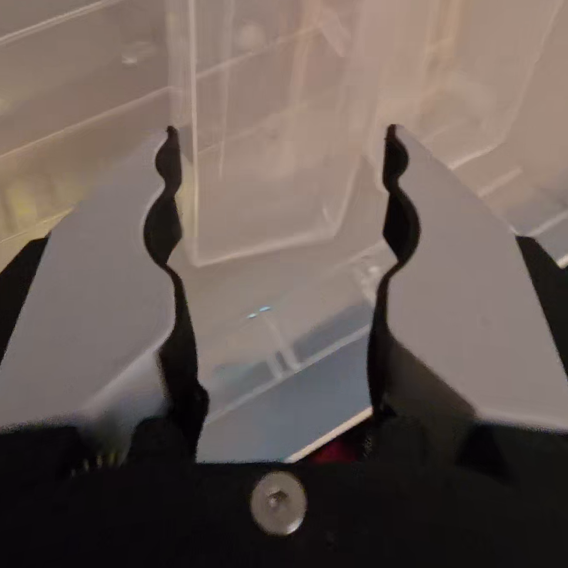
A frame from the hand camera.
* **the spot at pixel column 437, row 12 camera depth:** 16.9 cm
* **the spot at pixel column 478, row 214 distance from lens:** 9.6 cm
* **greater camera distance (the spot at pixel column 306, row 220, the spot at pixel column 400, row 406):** the spot at pixel column 306, row 220
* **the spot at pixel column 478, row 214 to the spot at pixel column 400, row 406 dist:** 4.3 cm
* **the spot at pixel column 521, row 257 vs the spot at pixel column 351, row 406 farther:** the spot at pixel column 351, row 406
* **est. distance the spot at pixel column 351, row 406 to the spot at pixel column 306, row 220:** 6.9 cm
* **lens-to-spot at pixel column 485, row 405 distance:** 6.8 cm
